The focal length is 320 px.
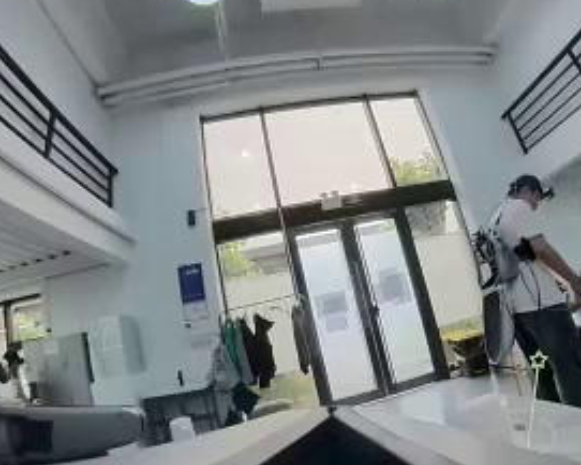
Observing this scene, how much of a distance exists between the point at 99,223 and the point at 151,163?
120.2 cm

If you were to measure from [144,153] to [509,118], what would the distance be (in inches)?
210.84

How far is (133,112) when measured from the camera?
437.3 cm

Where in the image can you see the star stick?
(539, 363)

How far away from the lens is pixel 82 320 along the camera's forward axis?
11.569 ft

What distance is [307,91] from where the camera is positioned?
4542 millimetres

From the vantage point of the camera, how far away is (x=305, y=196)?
4276mm

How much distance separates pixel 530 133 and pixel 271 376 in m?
4.84

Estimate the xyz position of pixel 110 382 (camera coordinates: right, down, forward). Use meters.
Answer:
(-1.884, 1.504, 2.977)

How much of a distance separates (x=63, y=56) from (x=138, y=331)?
3.23 meters

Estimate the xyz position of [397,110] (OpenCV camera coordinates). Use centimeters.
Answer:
(165.3, -195.4, 479.4)

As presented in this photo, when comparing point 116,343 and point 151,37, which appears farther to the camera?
point 151,37

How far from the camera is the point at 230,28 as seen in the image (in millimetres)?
4397

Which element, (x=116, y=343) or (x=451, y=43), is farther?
(x=451, y=43)

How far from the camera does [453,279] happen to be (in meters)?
3.94

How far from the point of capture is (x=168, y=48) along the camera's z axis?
4531 millimetres

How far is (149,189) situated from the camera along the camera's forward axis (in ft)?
13.16

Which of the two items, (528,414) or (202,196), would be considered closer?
(528,414)
